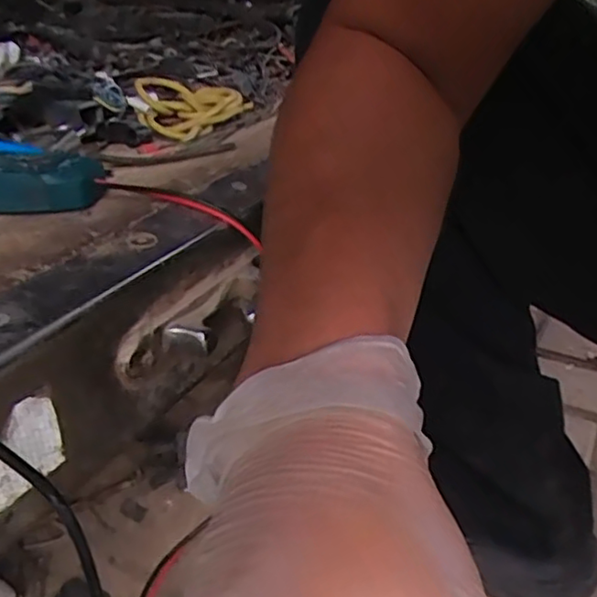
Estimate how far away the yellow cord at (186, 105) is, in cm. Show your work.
Edges: (135, 90), (253, 107)
Real span: about 11.2 cm
Span in the image = sqrt((253 - 135)^2 + (107 - 90)^2) = 119 px
Focal length: about 630 px
Depth = focal length * real span / span in the image = 630 * 11.2 / 119 = 59.3 cm
